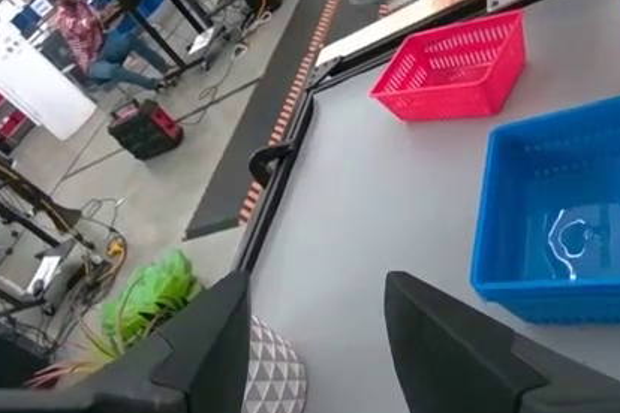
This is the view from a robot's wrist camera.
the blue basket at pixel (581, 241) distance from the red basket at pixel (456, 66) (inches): 12.2
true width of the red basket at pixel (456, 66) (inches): 6.7
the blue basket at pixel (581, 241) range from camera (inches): 14.3
